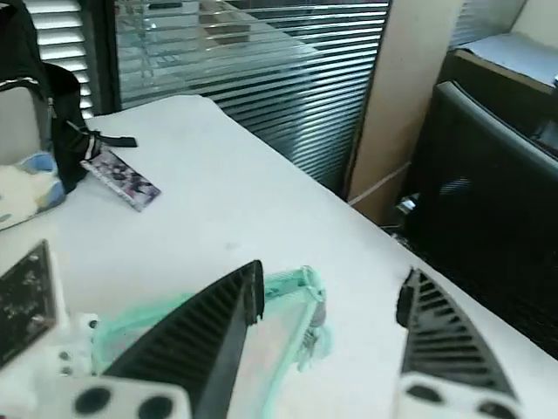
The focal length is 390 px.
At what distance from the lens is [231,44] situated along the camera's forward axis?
2.714 ft

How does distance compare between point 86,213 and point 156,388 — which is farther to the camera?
point 86,213

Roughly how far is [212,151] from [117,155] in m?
0.148

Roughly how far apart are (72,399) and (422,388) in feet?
0.214

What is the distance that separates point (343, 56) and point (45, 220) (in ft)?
2.808

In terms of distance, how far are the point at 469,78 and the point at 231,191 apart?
1025 mm

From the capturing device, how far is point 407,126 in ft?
4.258

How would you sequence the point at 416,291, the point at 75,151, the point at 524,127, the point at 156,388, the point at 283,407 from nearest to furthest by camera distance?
the point at 156,388, the point at 416,291, the point at 283,407, the point at 75,151, the point at 524,127

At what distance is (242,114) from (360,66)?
0.423 meters

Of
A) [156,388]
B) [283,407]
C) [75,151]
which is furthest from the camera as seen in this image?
[75,151]

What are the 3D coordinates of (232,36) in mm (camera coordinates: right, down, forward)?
(-115, -358, 815)

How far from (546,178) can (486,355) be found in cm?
44.4

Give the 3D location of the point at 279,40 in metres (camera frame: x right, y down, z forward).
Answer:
(-0.019, -0.388, 0.904)

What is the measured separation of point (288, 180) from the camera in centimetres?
64.4

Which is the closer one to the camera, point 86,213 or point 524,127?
point 86,213

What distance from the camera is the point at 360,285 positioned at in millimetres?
505

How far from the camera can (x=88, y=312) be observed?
1.338 ft

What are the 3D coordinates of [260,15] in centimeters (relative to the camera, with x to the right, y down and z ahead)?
(-5.8, -40.8, 82.9)

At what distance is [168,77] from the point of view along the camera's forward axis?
77.2cm

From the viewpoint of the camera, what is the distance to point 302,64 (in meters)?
0.995

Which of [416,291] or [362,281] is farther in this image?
[362,281]

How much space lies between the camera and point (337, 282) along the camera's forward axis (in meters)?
0.502

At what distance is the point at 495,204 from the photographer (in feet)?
1.788
